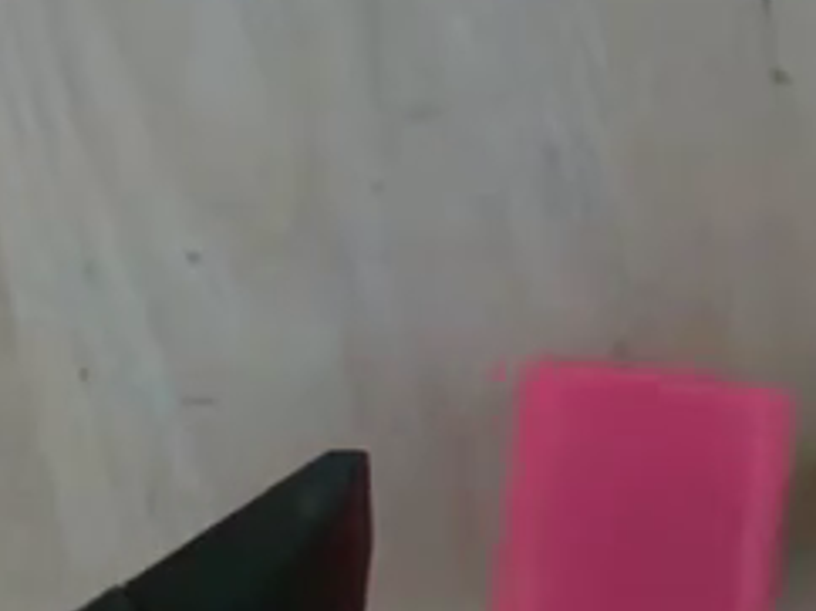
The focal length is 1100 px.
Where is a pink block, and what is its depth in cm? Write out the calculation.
Location: (652, 450)
Edge pixels: (507, 526), (778, 556)
Size in the image = sqrt((778 - 507)^2 + (556 - 526)^2) = 273 px
True size ≈ 3.2 cm
Distance = focal length * true size / size in the image = 1100 * 3.2 / 273 = 12.9 cm
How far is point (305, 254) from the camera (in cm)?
16.1
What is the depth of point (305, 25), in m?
0.163
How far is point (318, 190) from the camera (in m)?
0.162
